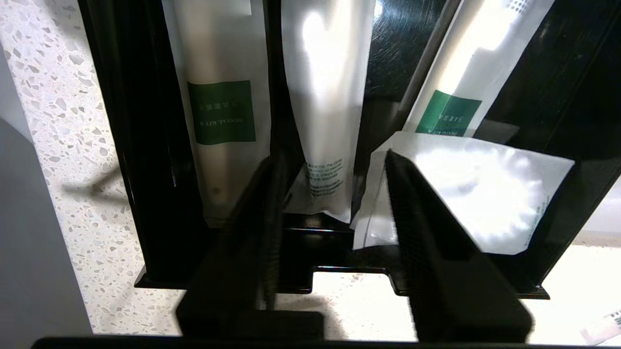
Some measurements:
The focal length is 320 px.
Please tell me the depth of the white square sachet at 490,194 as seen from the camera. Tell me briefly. Somewhere near 151 millimeters.
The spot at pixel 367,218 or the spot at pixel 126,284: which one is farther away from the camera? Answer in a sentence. The spot at pixel 126,284 is farther.
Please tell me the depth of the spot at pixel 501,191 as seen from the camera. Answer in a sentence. That's 151 millimeters.
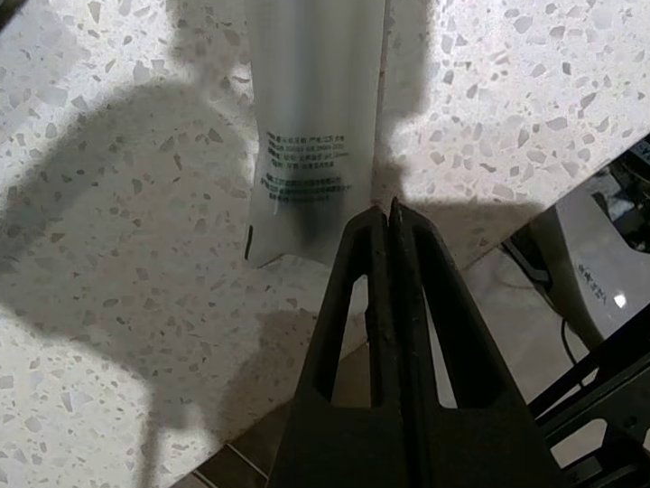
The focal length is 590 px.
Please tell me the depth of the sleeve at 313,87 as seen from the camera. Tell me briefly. Somewhere near 145 millimeters.
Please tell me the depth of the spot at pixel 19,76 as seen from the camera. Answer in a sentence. That's 158 millimeters.
